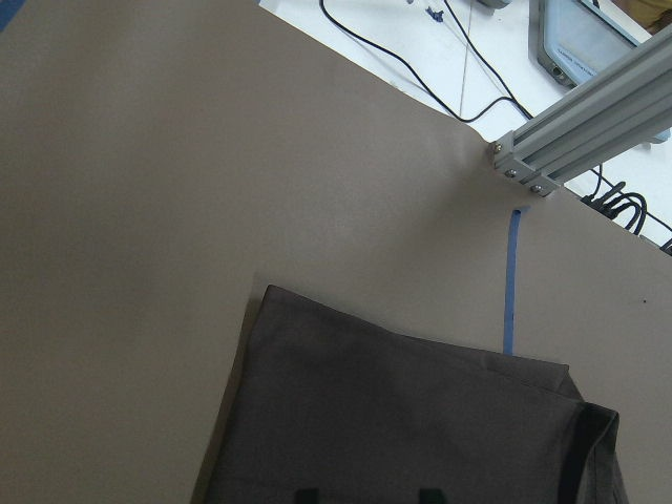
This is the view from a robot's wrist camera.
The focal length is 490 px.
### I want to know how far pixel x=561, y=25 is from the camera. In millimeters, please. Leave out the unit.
799

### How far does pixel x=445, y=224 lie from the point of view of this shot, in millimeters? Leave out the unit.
397

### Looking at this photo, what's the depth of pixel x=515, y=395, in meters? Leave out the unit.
0.371

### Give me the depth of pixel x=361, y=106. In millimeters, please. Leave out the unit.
395

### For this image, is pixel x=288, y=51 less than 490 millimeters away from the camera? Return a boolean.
True

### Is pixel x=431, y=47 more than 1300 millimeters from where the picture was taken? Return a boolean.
False

